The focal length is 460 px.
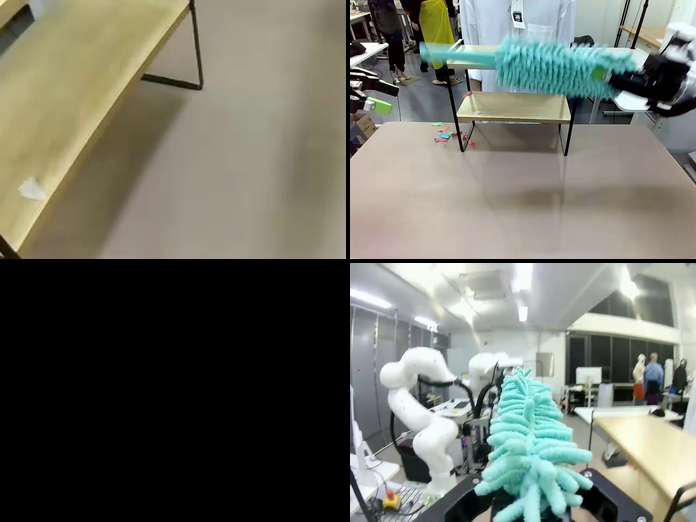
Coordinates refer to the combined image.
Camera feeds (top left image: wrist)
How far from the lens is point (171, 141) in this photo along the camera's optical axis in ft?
2.14

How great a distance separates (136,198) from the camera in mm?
592

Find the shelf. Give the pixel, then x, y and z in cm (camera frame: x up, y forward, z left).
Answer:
[17, 118], at (1.3, 48.7, 17.3)

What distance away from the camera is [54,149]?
1.472ft

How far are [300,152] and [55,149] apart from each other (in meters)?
0.33

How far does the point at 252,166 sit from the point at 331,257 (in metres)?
0.17

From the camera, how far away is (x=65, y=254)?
54.8 centimetres

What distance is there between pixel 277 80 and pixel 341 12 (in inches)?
9.57

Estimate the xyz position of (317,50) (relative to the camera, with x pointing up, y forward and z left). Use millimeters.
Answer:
(137, 749, -245)

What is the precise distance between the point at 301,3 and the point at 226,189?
461 mm

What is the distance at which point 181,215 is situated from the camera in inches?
22.23

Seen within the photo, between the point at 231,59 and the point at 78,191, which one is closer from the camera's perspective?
the point at 78,191

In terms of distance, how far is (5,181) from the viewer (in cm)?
42.9

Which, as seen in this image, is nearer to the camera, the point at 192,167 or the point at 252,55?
the point at 192,167

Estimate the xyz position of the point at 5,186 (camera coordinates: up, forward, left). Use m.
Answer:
(-0.053, 0.424, 0.164)

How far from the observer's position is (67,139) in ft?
1.49

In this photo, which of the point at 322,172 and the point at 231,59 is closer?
the point at 322,172

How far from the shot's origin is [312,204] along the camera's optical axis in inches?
21.58
